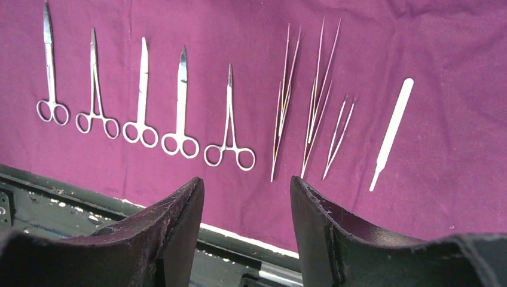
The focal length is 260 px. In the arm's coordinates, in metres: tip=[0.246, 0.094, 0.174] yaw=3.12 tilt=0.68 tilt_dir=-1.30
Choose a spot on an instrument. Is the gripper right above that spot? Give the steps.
Instrument: at (222, 147)
Spot straight below the gripper: (280, 134)
Gap right in the image: about -0.072 m
Gap up in the image: about -0.022 m
Image right, in the arm's axes = (cos(yaw), sin(yaw)) = (cos(3.12), sin(3.12)) = (-1.000, 0.022)
Image up, in the arm's axes = (-sin(yaw), cos(yaw)) = (-0.022, -1.000)
Move = gap right * image right + gap up * image up = -0.072 * (-1.000, 0.022) + (-0.022) * (-0.022, -1.000) = (0.072, 0.020) m
Goal = tip + move = (0.246, 0.094) + (0.072, 0.020) = (0.318, 0.114) m
Length of the move = sqrt(0.072^2 + 0.020^2) = 0.075 m
Lined up (within 0.02 m)? 0.075 >= 0.02, so no
